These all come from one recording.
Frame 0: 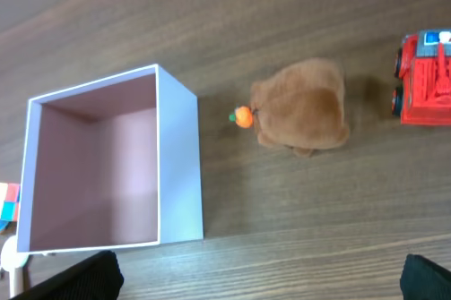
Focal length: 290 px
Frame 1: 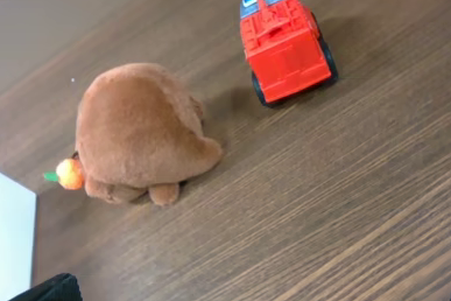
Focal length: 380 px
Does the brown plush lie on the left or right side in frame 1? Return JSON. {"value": "left"}
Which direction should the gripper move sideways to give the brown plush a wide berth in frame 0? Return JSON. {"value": "left"}
